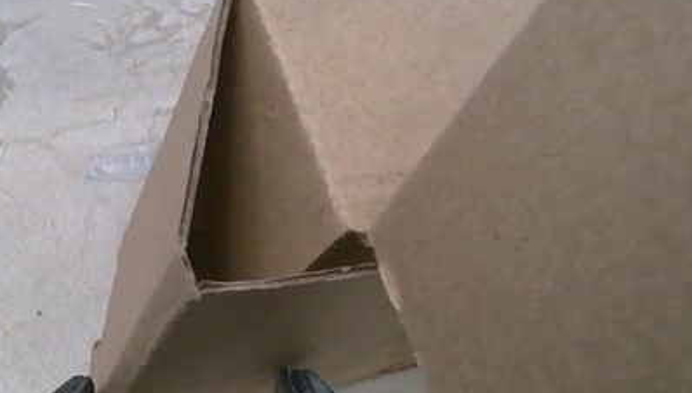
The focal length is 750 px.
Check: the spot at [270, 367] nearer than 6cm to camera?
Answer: No
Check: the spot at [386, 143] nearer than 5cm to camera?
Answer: No
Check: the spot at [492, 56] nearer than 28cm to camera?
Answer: Yes
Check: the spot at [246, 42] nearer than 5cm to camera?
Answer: No
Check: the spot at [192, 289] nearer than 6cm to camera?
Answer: No
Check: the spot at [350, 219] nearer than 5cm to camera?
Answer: No
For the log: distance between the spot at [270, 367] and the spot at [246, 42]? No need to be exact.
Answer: 6cm
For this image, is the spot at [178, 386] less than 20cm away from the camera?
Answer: Yes
